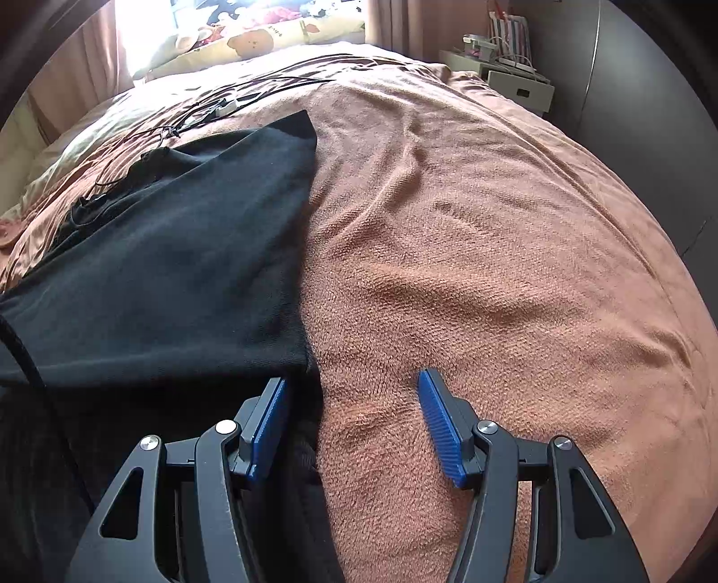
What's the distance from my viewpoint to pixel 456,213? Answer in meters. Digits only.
0.179
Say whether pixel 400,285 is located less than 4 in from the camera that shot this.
no
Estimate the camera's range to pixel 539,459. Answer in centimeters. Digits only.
6.4
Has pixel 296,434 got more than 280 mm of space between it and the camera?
no
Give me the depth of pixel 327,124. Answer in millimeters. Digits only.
246
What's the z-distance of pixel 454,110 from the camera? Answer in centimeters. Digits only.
24.3
